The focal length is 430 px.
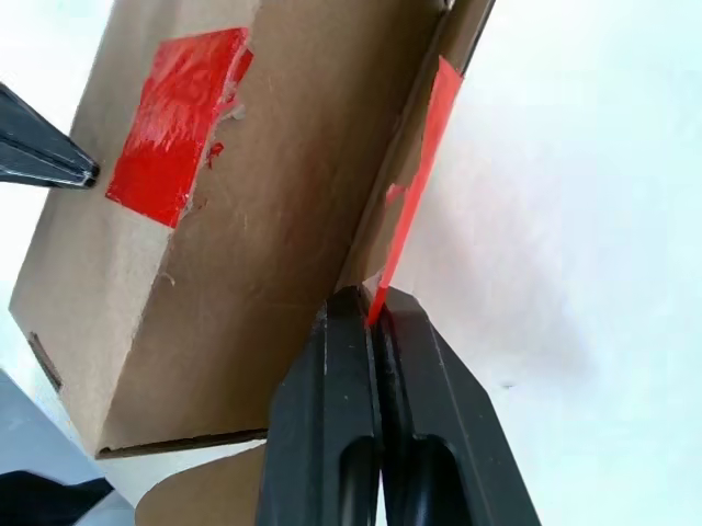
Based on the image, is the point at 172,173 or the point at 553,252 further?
the point at 553,252

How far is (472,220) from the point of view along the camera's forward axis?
14.4 cm

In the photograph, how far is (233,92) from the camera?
9.0cm

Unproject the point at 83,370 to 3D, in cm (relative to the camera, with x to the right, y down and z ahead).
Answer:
(-6.1, 2.6, 10.2)

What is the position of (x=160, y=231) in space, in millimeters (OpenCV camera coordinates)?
(-38, -6, 92)

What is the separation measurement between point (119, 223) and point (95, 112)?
59 mm

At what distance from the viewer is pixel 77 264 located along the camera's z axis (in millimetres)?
122

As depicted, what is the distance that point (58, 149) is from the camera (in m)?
0.123

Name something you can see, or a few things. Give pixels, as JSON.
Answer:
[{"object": "torn red strip", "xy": [422, 164]}]

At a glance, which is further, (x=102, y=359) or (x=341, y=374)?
(x=102, y=359)

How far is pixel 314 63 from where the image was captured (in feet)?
0.333

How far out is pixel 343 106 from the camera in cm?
11.1

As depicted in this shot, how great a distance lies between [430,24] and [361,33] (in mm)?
30

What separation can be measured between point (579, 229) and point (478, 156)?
0.132 feet

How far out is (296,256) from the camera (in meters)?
0.114

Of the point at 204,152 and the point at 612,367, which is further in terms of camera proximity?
the point at 612,367

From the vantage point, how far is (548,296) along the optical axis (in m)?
0.130

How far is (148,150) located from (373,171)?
60 mm
